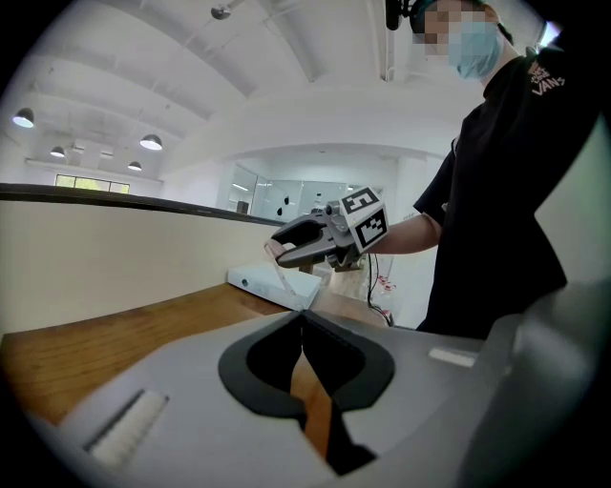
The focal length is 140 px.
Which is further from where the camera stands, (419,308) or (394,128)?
(394,128)

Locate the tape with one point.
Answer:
(289, 289)

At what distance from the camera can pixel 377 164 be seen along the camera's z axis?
3.076 metres

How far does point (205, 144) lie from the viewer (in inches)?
109.98

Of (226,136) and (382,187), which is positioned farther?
(382,187)

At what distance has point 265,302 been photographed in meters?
0.455

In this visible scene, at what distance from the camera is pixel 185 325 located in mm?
253

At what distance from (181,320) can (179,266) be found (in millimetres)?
159

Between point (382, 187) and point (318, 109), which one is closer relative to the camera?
point (318, 109)

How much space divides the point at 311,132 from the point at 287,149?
46.5 centimetres

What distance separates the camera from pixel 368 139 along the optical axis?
4.921 ft

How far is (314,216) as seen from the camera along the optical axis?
0.283 meters

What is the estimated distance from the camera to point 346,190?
3.524 metres

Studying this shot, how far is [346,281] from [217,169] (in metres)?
3.876

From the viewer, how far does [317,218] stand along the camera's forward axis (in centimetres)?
27.6

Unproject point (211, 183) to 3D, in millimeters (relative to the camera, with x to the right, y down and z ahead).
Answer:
(-2056, -1294, 2824)

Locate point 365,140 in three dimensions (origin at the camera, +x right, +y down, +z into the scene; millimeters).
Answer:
(795, -1267, 1520)

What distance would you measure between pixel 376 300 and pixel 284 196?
3591mm
